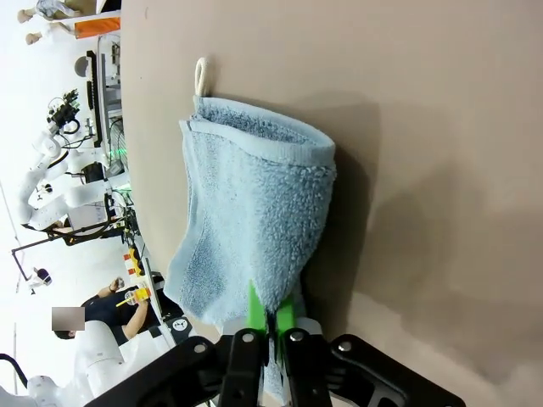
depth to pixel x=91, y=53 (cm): 115.4
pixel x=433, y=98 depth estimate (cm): 9.1
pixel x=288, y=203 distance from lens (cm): 12.4
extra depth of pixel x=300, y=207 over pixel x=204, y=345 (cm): 2.6
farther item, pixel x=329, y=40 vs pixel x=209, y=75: pixel x=209, y=75
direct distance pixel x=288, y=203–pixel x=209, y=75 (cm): 15.2
